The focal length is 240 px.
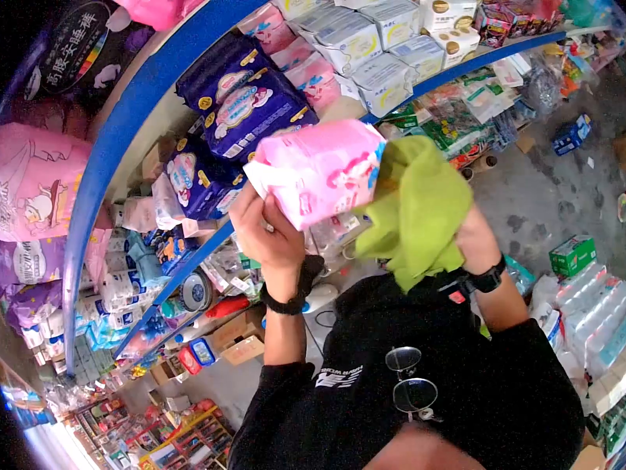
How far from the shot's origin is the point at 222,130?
36.8 cm

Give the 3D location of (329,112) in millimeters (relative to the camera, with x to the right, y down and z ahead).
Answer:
(27, -252, 448)

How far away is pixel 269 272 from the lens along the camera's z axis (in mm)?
298

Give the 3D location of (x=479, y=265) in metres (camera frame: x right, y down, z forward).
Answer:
(0.214, 0.038, 0.254)

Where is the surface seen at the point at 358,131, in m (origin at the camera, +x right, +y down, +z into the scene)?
(0.041, -0.097, 0.208)

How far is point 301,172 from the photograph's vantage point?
0.19 metres

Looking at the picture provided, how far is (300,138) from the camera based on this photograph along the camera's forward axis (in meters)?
0.20

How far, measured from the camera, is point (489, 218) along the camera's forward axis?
105.8cm

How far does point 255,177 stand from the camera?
20.2cm

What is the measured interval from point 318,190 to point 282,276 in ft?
0.42

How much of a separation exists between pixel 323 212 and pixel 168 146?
1.410ft

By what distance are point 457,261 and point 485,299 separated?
0.10 m

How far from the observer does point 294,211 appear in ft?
0.74

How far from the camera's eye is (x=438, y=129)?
0.62 metres

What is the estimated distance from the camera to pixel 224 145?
1.258 ft

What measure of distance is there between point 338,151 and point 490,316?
1.073 ft
